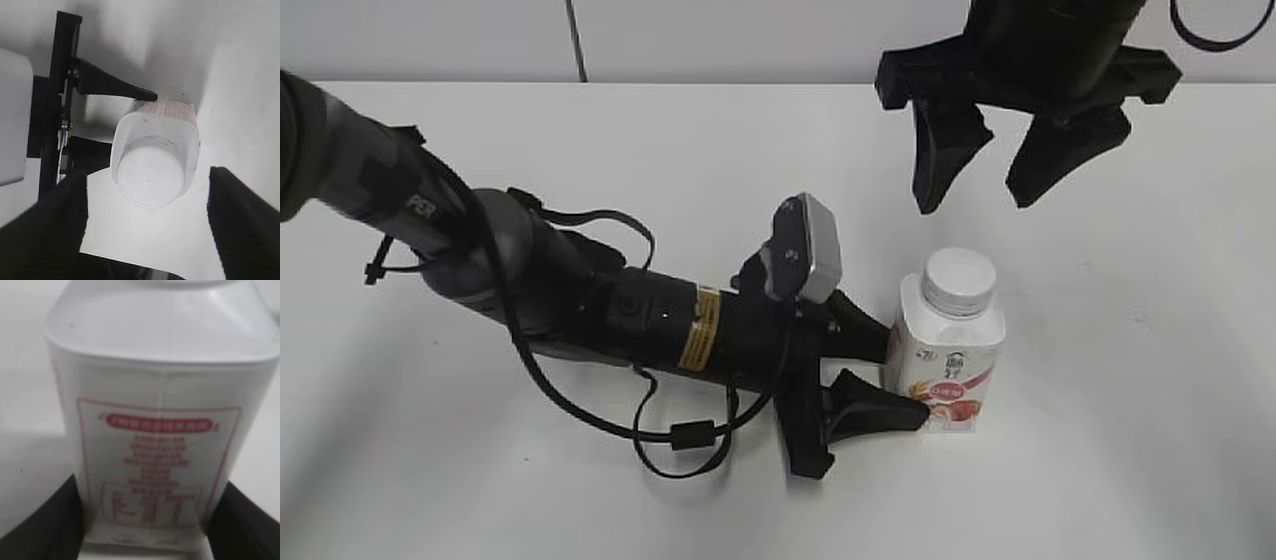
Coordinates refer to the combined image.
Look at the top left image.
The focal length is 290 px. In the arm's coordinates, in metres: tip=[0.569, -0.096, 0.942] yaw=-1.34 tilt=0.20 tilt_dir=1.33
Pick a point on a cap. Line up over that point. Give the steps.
Cap: pixel (151, 170)
Spot straight below the gripper: (160, 151)
Error right in the picture ≈ -0.005 m
Error up in the picture ≈ -0.011 m
Picture right, in the arm's axes = (cos(yaw), sin(yaw)) = (cos(-1.34), sin(-1.34)) = (0.229, -0.973)
Picture up, in the arm's axes = (-sin(yaw), cos(yaw)) = (0.973, 0.229)
Move = error right × picture right + error up × picture up = -0.005 × (0.229, -0.973) + (-0.011) × (0.973, 0.229) = (-0.012, 0.002) m
Goal = tip + move = (0.569, -0.096) + (-0.012, 0.002) = (0.557, -0.094) m
Length of the move = √((-0.012)² + 0.002²) = 0.012 m
Already lined up (within 0.02 m)? 0.012 < 0.02, so yes
